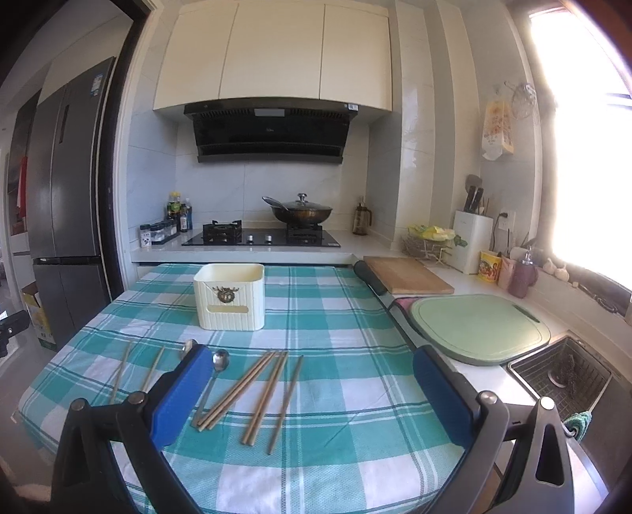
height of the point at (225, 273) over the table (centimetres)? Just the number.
10.1
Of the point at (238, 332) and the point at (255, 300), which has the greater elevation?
point at (255, 300)
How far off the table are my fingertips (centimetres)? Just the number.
24.0
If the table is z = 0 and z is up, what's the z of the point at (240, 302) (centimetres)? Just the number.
7.4
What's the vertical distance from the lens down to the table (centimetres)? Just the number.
31.8
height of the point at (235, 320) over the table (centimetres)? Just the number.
2.9
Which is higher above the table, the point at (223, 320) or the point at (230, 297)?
point at (230, 297)
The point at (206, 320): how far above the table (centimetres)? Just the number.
2.7
